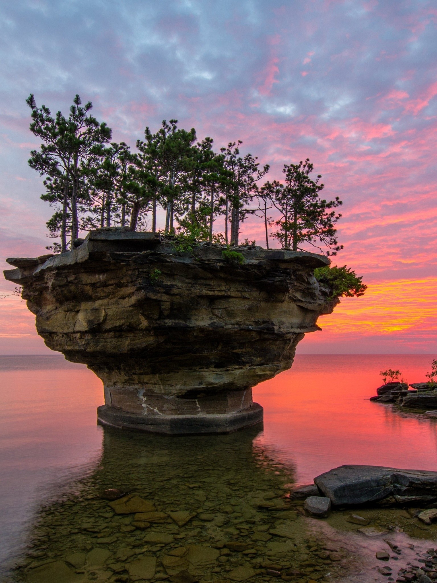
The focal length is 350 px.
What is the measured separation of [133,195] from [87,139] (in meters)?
3.83

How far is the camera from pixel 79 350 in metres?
16.4

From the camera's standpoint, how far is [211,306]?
14.7 meters

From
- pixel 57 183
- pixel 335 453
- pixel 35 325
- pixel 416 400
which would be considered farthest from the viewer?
pixel 416 400

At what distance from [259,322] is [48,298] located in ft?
33.1

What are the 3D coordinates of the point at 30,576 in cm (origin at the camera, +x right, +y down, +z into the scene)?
(-317, 480, 590)

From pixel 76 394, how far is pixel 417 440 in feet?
99.7

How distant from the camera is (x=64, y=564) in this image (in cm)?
619

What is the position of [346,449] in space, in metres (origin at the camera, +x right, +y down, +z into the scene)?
(5.23, 6.44, 14.28)

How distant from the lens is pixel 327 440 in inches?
631

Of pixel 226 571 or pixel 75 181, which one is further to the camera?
pixel 75 181

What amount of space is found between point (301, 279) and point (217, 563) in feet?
38.3

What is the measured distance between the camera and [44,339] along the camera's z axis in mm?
18250

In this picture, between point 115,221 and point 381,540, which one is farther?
point 115,221

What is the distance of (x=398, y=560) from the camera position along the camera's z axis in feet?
19.9

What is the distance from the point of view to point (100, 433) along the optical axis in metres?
16.7

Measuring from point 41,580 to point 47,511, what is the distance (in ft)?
9.93

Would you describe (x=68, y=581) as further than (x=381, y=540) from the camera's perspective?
No

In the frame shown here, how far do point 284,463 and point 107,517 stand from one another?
6508mm

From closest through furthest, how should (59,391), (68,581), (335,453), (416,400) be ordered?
(68,581), (335,453), (416,400), (59,391)

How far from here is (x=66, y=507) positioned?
8.59m

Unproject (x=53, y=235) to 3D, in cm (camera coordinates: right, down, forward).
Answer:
(-1052, -357, 2236)

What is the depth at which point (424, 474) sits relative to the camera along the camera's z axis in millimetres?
9000
